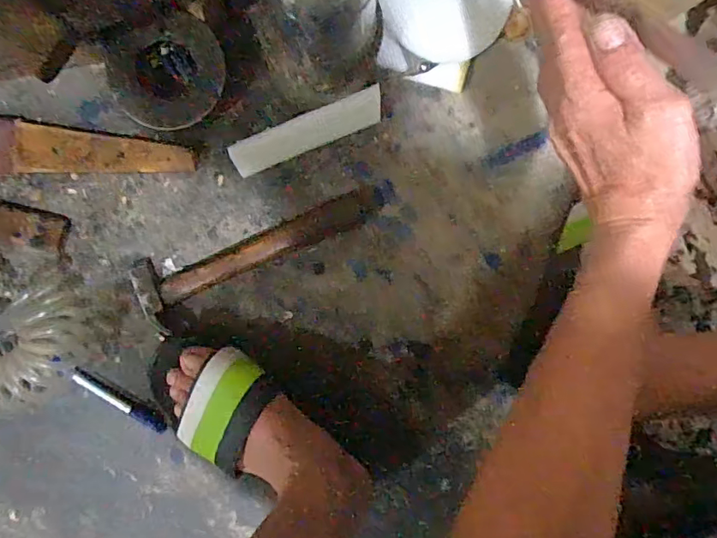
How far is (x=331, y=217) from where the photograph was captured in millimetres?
521

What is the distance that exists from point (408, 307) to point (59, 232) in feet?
1.185

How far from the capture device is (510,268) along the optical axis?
525 millimetres

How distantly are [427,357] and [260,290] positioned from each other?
18.3cm

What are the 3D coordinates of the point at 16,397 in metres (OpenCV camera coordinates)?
(-0.338, 0.128, 0.481)

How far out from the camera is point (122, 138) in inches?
19.14

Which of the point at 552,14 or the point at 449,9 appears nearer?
the point at 552,14

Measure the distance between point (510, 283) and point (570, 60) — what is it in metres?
0.269

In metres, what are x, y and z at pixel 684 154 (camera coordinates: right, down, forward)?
(0.169, -0.059, 0.276)

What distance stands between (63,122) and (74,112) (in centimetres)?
1.4

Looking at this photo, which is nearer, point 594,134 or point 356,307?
point 594,134

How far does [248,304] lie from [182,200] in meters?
0.126

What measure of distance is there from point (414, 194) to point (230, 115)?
0.200 meters

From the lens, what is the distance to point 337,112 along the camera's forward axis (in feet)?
1.646

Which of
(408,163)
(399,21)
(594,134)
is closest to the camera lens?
(594,134)

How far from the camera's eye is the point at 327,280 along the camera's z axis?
52.4cm

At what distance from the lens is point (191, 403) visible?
0.470m

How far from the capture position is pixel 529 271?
525 millimetres

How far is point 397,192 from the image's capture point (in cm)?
52.1

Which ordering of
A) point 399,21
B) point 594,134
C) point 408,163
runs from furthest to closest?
point 408,163 → point 399,21 → point 594,134

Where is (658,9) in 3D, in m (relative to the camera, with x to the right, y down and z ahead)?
(0.255, -0.221, 0.452)

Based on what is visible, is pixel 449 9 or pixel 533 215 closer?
pixel 449 9

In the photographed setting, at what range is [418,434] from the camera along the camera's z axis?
20.06 inches
